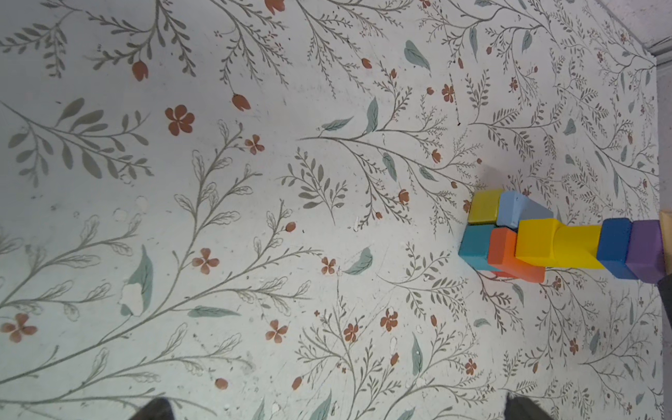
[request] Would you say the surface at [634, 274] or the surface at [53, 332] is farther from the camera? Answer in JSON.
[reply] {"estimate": "surface at [634, 274]"}
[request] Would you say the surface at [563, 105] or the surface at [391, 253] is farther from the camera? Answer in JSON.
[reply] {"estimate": "surface at [563, 105]"}
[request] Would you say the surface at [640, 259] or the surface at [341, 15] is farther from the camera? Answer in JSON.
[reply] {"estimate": "surface at [341, 15]"}
